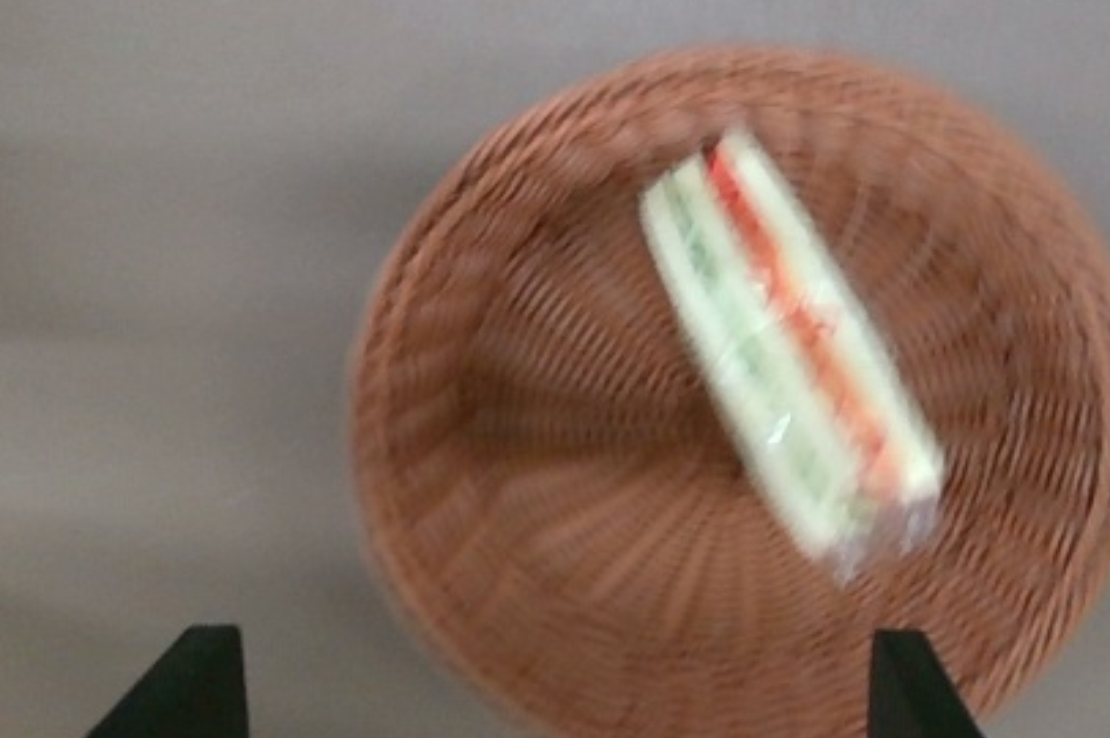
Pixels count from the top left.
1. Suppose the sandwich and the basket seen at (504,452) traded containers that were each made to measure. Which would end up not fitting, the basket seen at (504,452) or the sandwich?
the basket
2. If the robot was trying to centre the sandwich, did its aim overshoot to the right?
no
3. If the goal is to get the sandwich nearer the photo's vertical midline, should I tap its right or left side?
right
